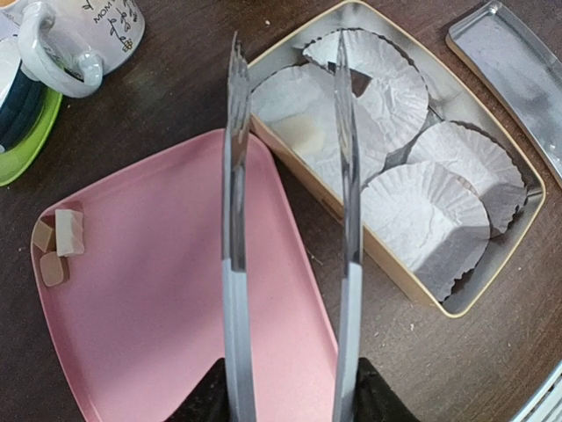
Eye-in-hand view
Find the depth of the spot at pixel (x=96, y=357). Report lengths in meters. around 0.187 m
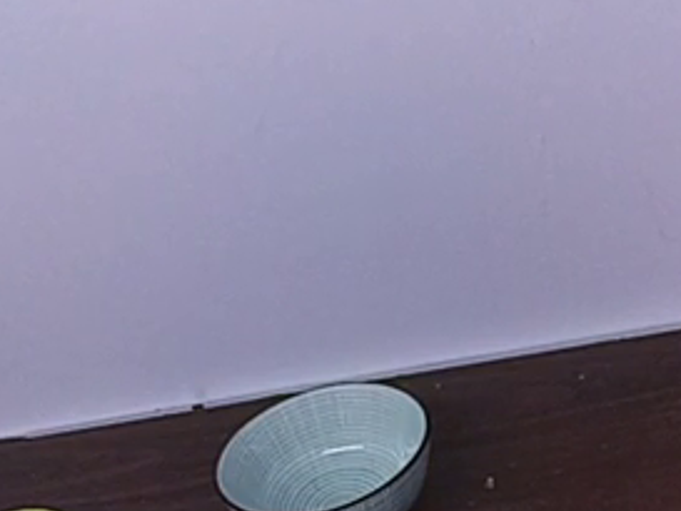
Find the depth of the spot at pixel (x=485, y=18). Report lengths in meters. around 0.512 m
